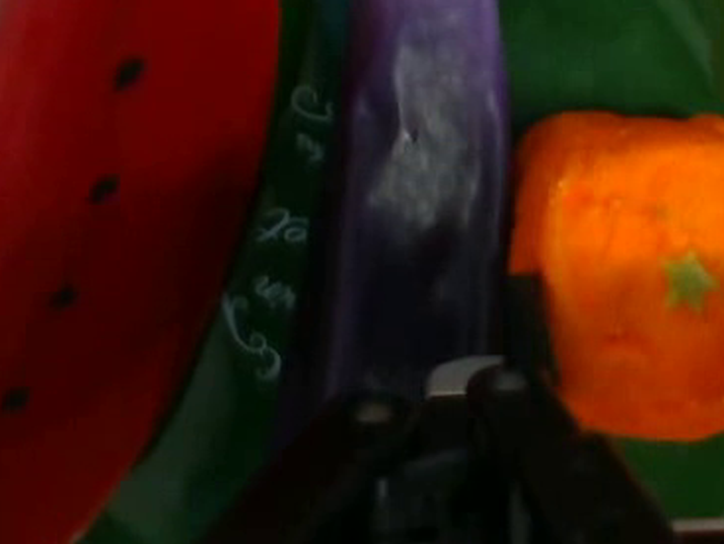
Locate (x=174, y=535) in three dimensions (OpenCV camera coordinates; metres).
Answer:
(-0.037, 0.052, 0.248)

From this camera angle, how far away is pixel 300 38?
0.754ft

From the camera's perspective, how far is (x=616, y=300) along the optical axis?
7.65 inches

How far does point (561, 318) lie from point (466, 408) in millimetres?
50

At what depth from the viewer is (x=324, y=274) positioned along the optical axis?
0.196 m

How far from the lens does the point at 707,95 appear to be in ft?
0.736

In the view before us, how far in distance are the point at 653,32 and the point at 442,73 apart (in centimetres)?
5.7

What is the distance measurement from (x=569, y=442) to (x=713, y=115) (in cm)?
11.6

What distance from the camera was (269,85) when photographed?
215 millimetres

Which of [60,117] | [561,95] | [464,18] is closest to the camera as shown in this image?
[60,117]

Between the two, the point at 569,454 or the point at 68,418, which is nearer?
the point at 569,454

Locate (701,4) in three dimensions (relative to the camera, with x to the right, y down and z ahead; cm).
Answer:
(6.4, -5.1, 22.0)

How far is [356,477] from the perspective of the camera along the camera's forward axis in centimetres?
12.9

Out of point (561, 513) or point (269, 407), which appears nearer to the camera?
point (561, 513)

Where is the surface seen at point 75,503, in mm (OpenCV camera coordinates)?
(-49, 40, 216)

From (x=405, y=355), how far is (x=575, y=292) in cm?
3.0

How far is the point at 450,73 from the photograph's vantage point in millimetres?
189

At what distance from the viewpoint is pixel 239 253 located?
0.780 ft

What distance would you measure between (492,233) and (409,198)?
15 mm

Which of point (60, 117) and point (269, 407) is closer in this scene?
point (60, 117)

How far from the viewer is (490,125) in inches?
7.51

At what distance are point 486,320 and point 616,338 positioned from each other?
22 mm

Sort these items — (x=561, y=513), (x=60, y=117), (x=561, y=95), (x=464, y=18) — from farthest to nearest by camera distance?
(x=561, y=95) > (x=464, y=18) > (x=60, y=117) > (x=561, y=513)
